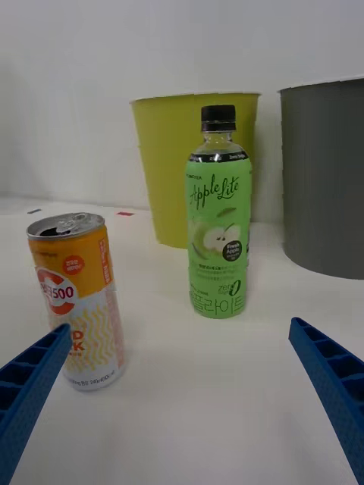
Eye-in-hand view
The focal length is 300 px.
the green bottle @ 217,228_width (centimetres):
6
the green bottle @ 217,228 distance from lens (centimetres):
27
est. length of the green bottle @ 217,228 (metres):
0.21
